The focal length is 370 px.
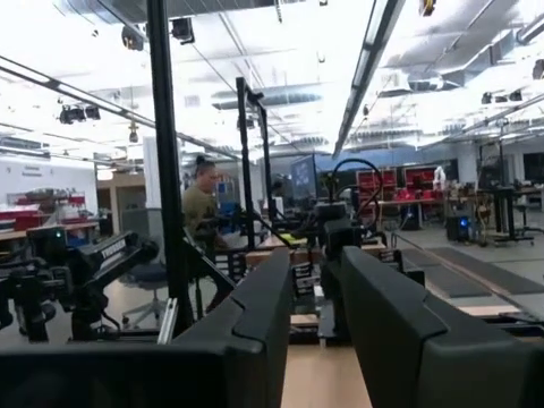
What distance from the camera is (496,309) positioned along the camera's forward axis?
0.774m

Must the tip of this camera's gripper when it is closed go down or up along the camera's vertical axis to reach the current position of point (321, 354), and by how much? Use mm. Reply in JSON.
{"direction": "down", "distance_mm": 265}

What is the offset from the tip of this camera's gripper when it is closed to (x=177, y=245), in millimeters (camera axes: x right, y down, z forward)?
(-214, 69, 676)

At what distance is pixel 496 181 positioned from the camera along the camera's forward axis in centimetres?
508.4

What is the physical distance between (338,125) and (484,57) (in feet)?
6.724

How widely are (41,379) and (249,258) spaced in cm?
206.0

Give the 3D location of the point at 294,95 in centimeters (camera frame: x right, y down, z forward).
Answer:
(30.7, -147.8, 499.4)

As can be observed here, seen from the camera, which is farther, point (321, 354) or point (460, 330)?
point (321, 354)

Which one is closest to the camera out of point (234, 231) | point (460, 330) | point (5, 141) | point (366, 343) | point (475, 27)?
point (460, 330)

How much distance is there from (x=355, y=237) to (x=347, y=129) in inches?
188.82

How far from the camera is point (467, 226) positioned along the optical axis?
522.7cm

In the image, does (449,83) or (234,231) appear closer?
(234,231)

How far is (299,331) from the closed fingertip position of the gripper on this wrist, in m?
0.698

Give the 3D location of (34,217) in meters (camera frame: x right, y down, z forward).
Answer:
(-2.257, 0.124, 3.556)

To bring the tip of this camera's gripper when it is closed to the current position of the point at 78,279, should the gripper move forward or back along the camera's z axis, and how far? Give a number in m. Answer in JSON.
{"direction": "forward", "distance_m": 0.732}

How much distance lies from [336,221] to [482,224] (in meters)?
5.428

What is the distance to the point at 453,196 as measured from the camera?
5.276 m

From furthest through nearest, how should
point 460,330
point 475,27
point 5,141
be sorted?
1. point 5,141
2. point 475,27
3. point 460,330

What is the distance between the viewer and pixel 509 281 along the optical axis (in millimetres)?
3478

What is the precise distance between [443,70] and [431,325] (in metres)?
5.694

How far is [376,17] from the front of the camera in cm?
249.9

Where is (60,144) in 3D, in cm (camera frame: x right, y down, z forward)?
(-288.8, -81.5, 510.1)

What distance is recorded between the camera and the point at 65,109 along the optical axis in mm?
4944

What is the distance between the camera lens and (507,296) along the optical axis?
3.064 m

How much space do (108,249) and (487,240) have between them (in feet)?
18.015

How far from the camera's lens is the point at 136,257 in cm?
98.9

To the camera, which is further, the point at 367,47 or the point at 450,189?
the point at 450,189
